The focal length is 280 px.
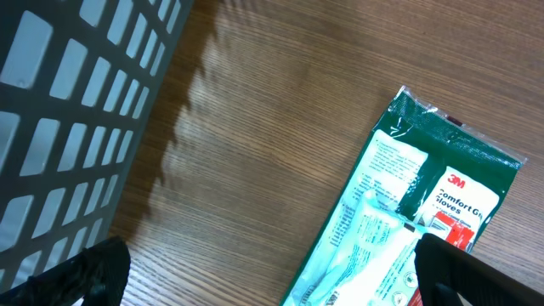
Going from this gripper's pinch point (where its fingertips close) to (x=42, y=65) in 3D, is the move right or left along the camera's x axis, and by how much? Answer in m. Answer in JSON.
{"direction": "left", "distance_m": 0.090}

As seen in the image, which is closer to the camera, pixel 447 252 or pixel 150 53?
pixel 447 252

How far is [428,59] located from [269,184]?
0.198m

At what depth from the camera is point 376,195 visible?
252mm

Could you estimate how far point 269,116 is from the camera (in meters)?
0.267

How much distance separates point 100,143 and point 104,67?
0.052 meters

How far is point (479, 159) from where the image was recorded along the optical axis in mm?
255

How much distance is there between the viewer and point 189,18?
26.9cm

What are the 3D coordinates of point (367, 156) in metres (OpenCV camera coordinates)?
(0.088, 0.003, 0.257)

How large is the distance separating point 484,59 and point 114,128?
336 millimetres

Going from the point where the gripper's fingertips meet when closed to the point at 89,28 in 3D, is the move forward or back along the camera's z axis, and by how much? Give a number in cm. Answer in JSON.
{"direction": "forward", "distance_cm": 3.1}

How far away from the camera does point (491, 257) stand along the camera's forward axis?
0.870ft

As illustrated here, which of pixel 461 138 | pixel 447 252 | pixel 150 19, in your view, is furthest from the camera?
pixel 461 138

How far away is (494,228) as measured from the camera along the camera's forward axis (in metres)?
0.266

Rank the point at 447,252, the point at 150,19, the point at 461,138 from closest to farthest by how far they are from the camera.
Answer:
the point at 447,252 < the point at 150,19 < the point at 461,138

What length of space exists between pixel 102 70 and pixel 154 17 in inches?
2.34

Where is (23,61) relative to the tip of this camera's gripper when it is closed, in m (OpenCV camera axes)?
(-0.090, -0.067, 0.004)

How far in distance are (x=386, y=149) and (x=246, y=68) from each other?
0.502ft

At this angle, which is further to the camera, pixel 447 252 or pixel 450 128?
pixel 450 128

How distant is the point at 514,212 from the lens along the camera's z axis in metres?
0.266

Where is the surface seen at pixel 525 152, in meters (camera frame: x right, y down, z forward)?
(0.248, -0.001, 0.268)

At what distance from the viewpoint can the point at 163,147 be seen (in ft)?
0.873

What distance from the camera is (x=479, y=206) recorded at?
0.251m

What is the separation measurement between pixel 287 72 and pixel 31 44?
20.1 cm

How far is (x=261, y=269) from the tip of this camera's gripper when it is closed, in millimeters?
186

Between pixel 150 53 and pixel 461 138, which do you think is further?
pixel 461 138

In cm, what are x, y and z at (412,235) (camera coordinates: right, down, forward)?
(11.8, 6.8, 23.1)
